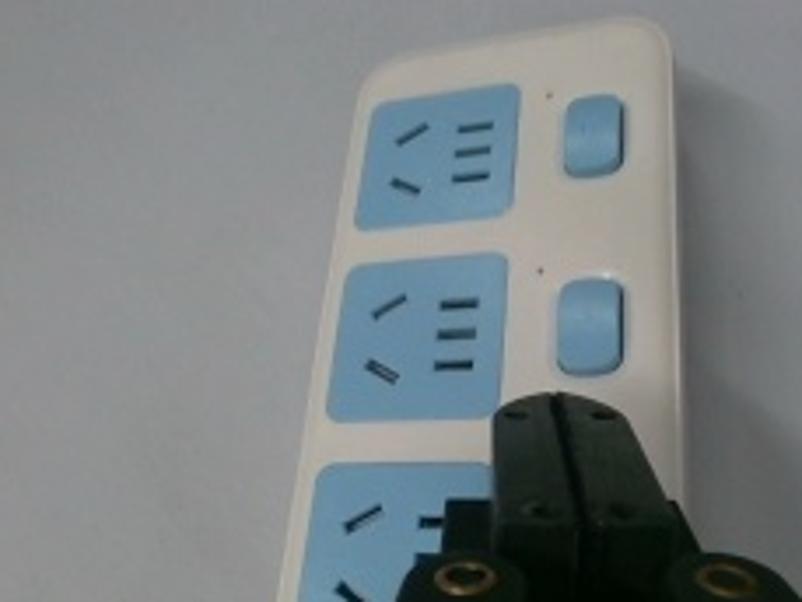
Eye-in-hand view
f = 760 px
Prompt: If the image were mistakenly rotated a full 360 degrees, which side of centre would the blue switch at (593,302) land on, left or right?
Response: right

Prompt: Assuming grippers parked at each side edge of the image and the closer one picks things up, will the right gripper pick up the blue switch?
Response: yes

